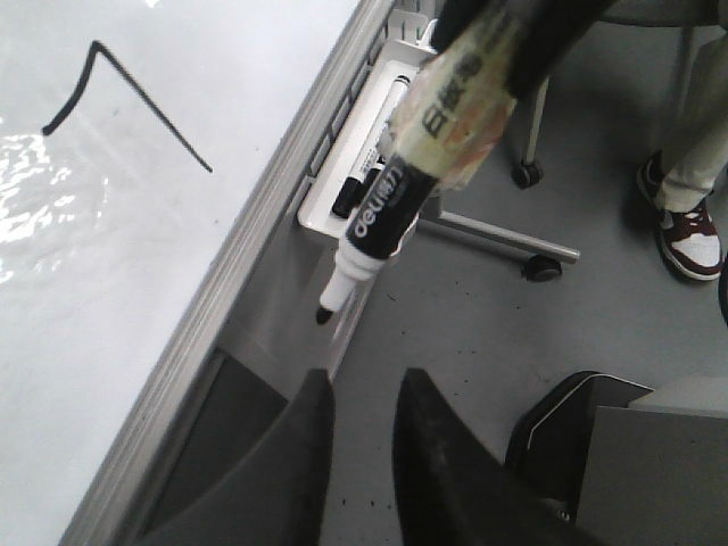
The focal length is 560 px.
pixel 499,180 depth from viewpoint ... 122.4 centimetres
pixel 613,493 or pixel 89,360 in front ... pixel 89,360
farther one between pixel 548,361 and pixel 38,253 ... pixel 548,361
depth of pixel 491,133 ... 14.3 centimetres
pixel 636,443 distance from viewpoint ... 69.1 centimetres
